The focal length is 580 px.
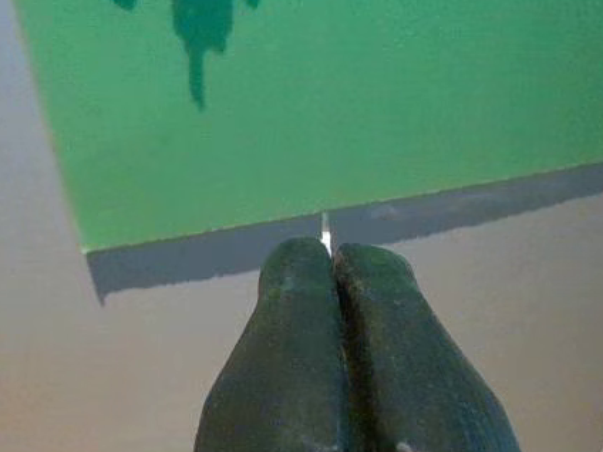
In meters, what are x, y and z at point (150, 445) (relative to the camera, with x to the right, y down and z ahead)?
(-0.144, 0.209, 0.542)

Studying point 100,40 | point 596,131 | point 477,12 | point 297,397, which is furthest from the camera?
point 596,131

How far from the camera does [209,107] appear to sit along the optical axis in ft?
1.201

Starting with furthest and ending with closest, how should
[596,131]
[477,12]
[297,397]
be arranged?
[596,131] → [477,12] → [297,397]

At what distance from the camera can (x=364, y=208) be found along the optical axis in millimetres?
459

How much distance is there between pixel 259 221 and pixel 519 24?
9.16 inches

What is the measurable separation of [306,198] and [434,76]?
12.6cm

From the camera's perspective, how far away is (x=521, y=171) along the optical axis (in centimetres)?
48.2

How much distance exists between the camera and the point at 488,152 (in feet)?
1.510

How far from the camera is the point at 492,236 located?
53.0cm

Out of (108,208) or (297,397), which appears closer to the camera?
(297,397)

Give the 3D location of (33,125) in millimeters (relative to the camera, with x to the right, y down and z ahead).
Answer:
(-163, -61, 343)

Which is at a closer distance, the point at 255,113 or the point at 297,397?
the point at 297,397

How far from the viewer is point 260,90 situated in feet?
1.219

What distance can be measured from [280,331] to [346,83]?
1.114ft

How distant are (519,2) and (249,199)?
0.233 meters

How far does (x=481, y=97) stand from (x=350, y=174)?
0.113m

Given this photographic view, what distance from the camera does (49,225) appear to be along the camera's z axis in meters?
0.383

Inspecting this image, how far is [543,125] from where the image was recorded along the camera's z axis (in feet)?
1.521

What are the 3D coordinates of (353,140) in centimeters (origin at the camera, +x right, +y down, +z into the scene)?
(3.7, -6.1, 41.4)

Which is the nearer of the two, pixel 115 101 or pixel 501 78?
pixel 115 101

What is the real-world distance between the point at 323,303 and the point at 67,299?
15.42 inches

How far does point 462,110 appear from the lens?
1.415ft
